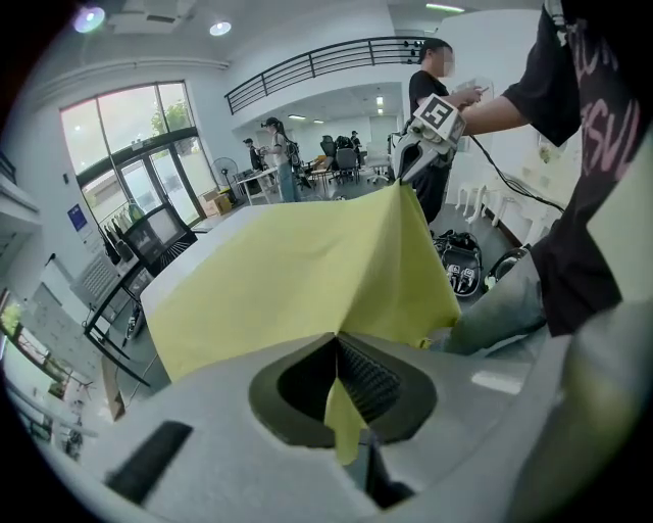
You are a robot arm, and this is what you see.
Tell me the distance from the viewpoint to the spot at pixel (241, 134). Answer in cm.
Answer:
Approximately 400.6 cm
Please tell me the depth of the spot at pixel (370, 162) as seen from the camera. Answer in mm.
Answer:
Approximately 2896 mm
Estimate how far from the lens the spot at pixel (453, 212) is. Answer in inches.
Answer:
Approximately 70.7 in
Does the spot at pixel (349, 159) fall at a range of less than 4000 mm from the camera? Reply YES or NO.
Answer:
YES
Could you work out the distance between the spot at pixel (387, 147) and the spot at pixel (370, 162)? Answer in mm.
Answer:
Approximately 797 mm
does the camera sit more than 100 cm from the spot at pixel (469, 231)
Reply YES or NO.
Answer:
YES
